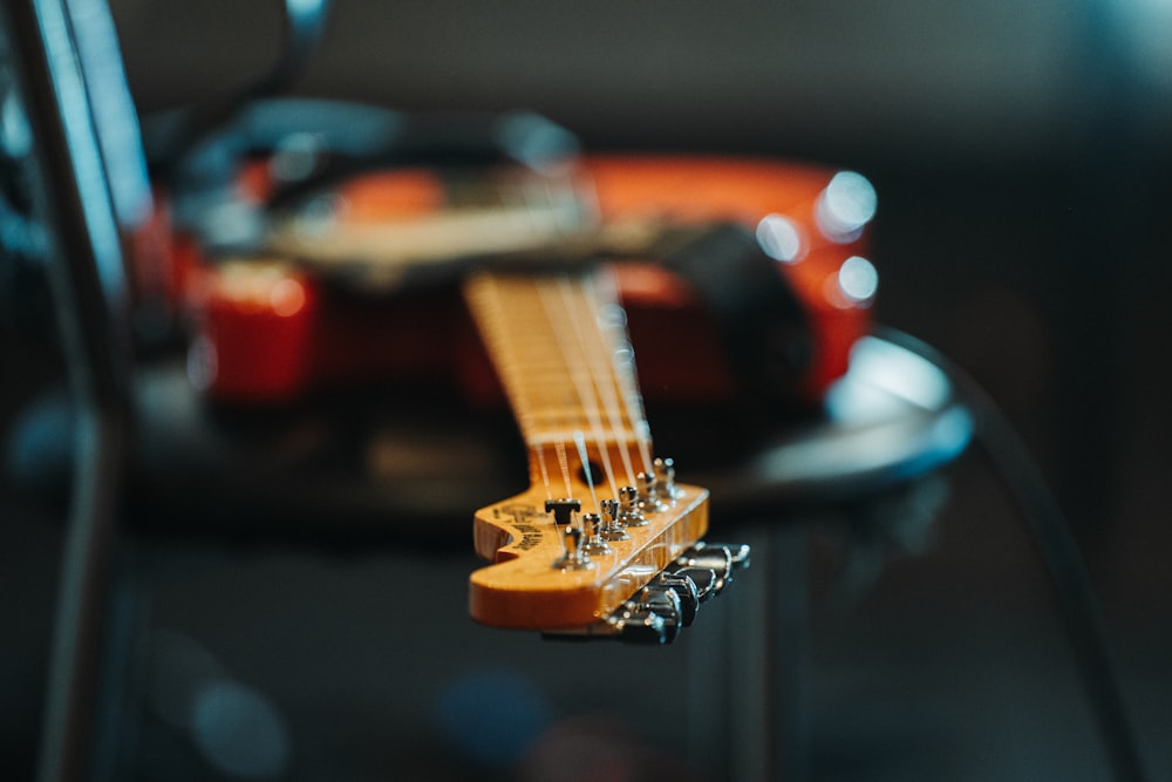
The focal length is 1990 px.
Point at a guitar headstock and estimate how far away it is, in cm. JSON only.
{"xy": [579, 553], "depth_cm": 56.0}
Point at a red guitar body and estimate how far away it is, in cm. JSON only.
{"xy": [438, 338], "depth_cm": 103.1}
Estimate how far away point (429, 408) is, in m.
1.020
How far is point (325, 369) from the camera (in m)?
1.031
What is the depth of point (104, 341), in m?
0.956
